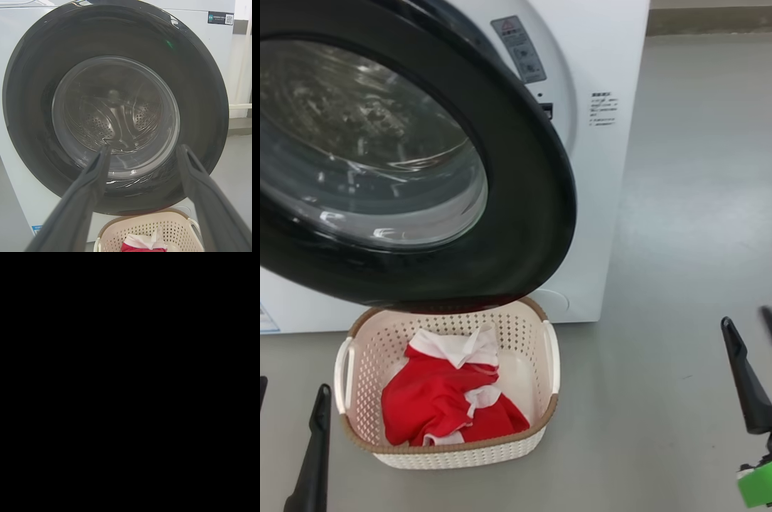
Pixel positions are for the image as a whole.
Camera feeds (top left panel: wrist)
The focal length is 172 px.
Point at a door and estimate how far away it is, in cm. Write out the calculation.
Position in the image: (200, 104)
Edge pixels: (3, 110), (227, 105)
Span in the image = sqrt((227 - 3)^2 + (110 - 105)^2) = 224 px
Real span ≈ 46.1 cm
Distance = focal length * real span / span in the image = 172 * 46.1 / 224 = 35.4 cm
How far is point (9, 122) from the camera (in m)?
0.361
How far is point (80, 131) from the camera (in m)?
0.464
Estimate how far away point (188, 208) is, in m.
0.585
